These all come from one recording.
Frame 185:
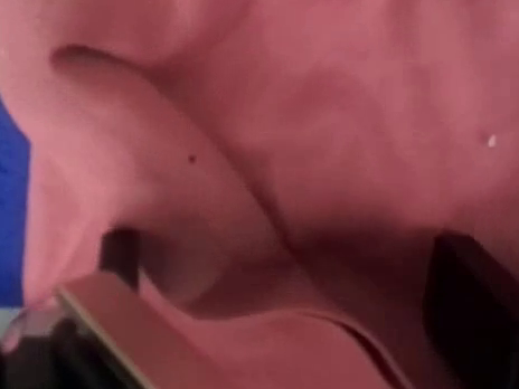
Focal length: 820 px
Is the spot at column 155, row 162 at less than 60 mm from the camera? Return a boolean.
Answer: false
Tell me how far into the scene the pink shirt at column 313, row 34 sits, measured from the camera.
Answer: approx. 146 mm
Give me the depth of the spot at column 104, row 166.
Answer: approx. 140 mm
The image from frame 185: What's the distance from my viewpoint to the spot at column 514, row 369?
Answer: approx. 141 mm
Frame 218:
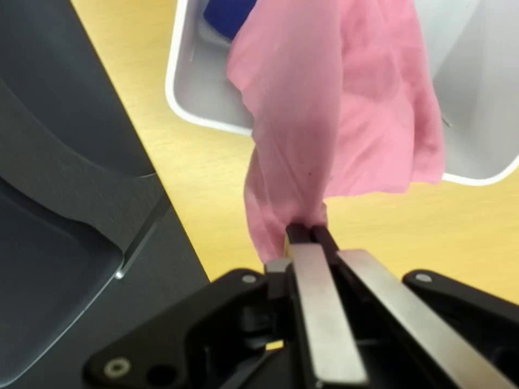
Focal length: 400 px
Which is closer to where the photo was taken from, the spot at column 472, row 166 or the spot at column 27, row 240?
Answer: the spot at column 472, row 166
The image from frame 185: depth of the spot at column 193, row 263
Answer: approx. 151 mm
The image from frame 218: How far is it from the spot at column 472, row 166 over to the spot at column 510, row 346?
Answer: approx. 296 mm
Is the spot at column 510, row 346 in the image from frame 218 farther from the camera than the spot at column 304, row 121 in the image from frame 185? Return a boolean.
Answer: false
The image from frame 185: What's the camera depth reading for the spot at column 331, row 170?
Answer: approx. 157 mm
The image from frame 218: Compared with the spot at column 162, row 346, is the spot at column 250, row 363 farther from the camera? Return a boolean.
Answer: true
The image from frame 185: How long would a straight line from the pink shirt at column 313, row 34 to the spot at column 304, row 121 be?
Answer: approx. 16 mm
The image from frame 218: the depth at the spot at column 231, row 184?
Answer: approx. 542 mm
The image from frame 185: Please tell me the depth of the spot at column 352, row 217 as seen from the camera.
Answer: approx. 161 mm
